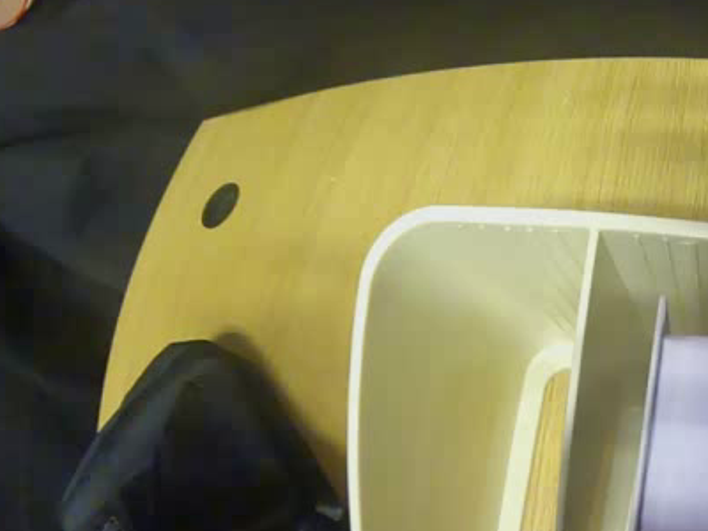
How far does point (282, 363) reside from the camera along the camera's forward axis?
0.466 meters

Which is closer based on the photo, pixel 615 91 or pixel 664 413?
pixel 664 413

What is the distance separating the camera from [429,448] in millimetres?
258

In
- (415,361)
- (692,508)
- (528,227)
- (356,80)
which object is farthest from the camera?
(356,80)

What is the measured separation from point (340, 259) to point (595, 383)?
316 millimetres

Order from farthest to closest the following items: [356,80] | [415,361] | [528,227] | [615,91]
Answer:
1. [356,80]
2. [615,91]
3. [415,361]
4. [528,227]

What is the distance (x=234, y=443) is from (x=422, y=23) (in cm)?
35.9

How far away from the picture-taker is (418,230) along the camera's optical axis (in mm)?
199

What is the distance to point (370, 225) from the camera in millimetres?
463

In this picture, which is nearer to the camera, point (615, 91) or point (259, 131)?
point (615, 91)

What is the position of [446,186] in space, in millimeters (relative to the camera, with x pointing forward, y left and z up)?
(434, -68, 67)

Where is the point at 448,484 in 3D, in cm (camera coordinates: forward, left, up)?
(27.6, -4.3, -12.7)

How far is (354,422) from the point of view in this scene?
0.215m

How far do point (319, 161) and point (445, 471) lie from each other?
0.363 m

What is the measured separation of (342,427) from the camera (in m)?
0.403

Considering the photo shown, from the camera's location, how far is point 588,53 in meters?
0.384

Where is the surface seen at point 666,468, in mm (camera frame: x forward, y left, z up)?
(84, -54, -41)

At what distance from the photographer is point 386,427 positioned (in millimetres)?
230

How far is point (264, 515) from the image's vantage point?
1.175ft

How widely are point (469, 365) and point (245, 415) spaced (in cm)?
20.9

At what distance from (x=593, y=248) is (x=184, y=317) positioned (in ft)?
1.655

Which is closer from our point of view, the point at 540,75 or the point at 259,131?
the point at 540,75

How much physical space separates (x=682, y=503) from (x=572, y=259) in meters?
0.118
